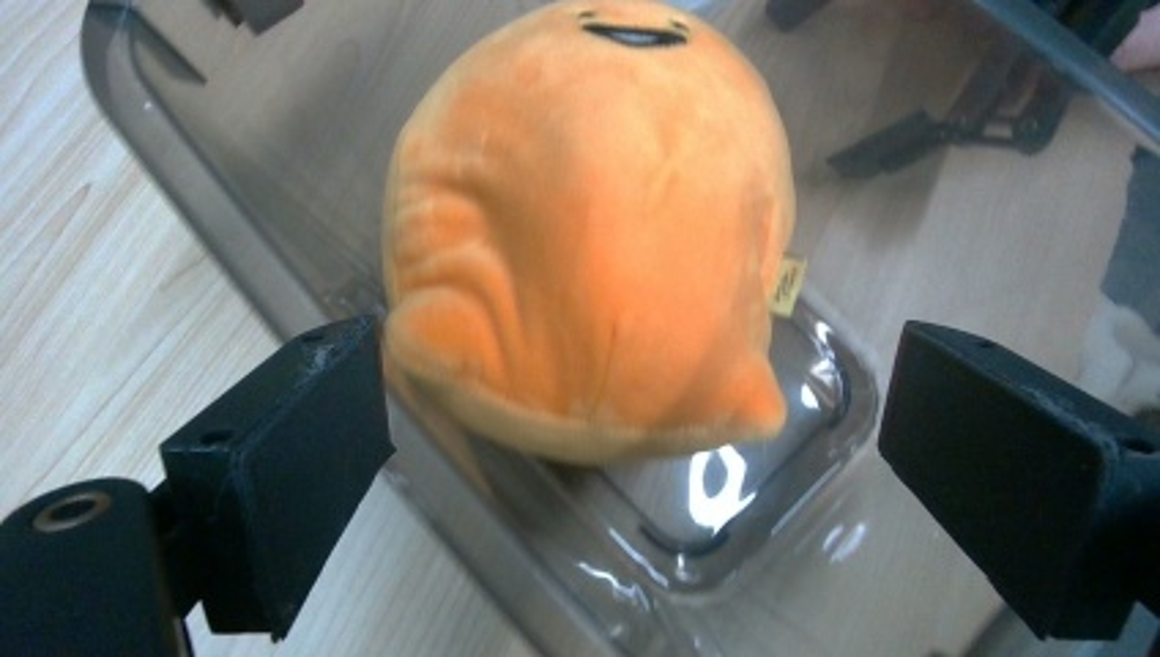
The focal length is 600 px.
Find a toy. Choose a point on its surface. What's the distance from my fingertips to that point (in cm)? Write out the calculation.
Where the fingertips would meet: at (630, 368), depth ≈ 11.4 cm
Toy: at (589, 231), depth ≈ 13.8 cm
Ahead = object depth − fingertip depth = 13.8 − 11.4 = 2.4 cm
Right of the fingertips ≈ -0.7 cm
Down from the fingertips ≈ -3.0 cm
Distance = √(ahead² + right² + down²) = √(2.4² + (-0.7)² + (-3.0)²) = 3.9 cm
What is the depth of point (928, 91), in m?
0.274
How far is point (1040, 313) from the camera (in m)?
0.247
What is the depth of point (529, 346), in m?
0.148
